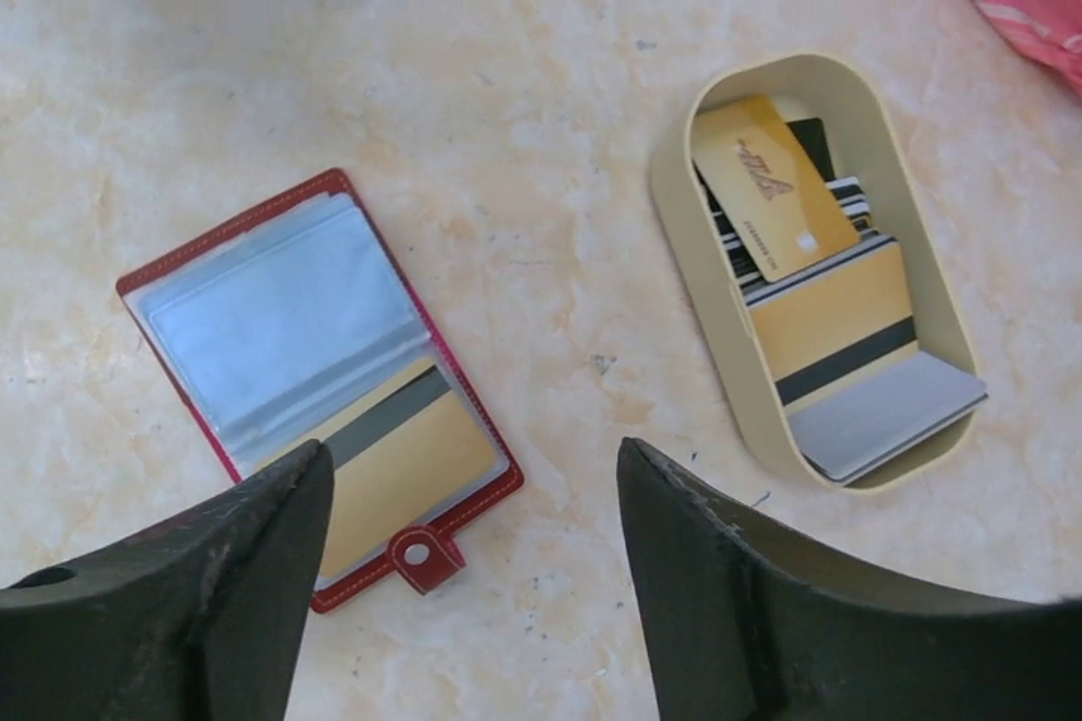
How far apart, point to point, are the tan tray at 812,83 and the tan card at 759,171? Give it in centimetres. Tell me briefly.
Straight-line distance, the tan tray at 812,83 to the tan card at 759,171: 4.8cm.
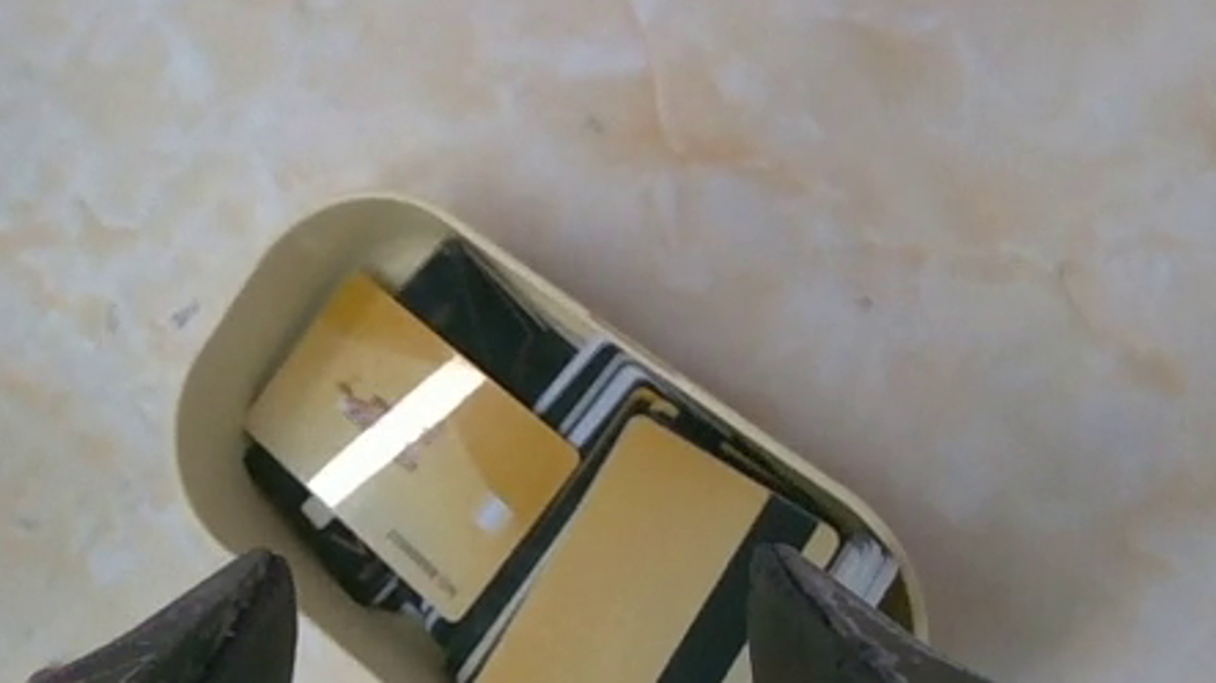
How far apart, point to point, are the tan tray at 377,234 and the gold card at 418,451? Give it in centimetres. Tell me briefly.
Straight-line distance, the tan tray at 377,234 to the gold card at 418,451: 5.9cm.
